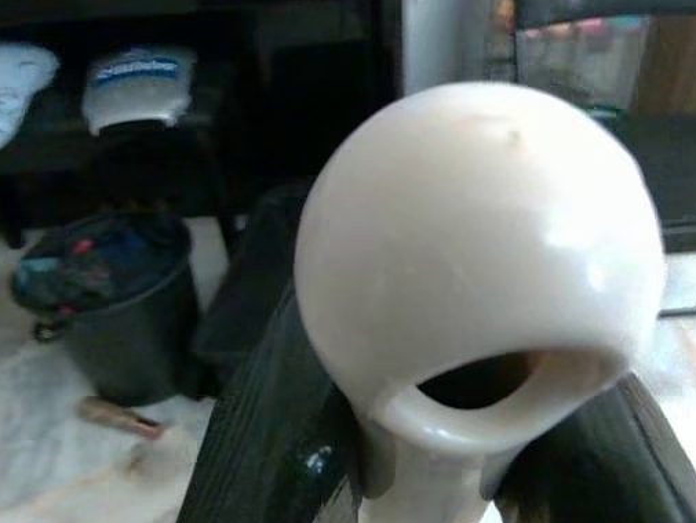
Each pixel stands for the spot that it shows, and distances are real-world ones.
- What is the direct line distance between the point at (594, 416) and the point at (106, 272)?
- It's about 92.5 centimetres.
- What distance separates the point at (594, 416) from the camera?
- About 6.2 centimetres from the camera.
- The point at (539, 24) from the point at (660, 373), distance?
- About 64.1 centimetres, straight-line.
